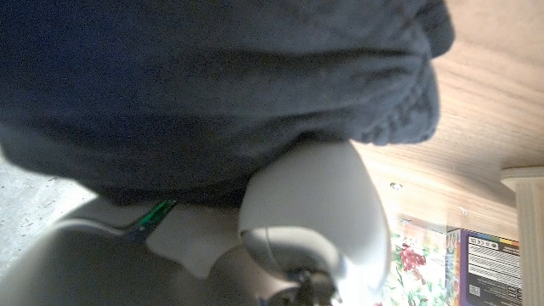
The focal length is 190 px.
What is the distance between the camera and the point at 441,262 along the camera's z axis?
64.6cm

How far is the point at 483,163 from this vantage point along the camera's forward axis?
16.0cm

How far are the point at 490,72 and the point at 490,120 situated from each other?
42mm

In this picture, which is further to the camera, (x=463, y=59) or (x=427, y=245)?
(x=427, y=245)

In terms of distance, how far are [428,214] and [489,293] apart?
0.445 ft

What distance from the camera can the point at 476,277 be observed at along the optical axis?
0.32 m

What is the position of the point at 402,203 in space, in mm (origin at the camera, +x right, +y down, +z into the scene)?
(235, 75, 330)

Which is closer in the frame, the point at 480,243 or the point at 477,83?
the point at 477,83

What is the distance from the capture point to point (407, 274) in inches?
25.15

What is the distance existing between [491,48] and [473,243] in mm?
407

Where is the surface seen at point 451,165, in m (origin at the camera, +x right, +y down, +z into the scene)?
(0.172, 0.007, 0.177)

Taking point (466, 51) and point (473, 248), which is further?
point (473, 248)

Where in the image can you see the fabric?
(220, 85)

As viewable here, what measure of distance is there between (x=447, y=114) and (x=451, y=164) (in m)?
0.08

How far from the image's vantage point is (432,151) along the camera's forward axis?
0.552ft

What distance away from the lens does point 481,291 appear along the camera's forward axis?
31.2 cm

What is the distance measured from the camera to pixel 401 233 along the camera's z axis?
0.63 metres

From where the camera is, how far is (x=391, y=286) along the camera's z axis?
0.63m
